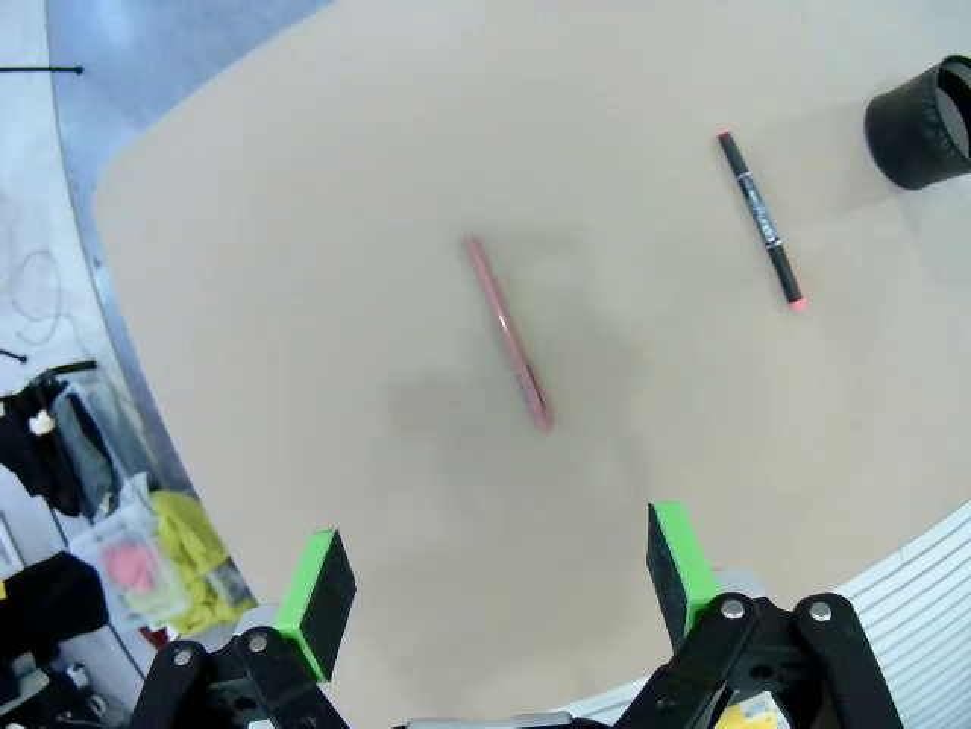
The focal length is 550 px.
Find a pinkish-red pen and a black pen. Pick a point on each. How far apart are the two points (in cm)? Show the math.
Pinkish-red pen: at (507, 330), depth ≈ 37.8 cm
Black pen: at (760, 220), depth ≈ 34.5 cm
Gap across the image ≈ 19.4 cm
Depth gap = 37.8 - 34.5 = 3.3 cm
Distance = √(gap across the image² + depth gap²) = √(19.4² + 3.3²) = 19.7 cm
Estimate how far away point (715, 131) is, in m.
0.345
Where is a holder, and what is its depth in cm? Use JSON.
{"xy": [923, 122], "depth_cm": 25.8}
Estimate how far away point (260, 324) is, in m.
0.399
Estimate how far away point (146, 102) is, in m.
1.351
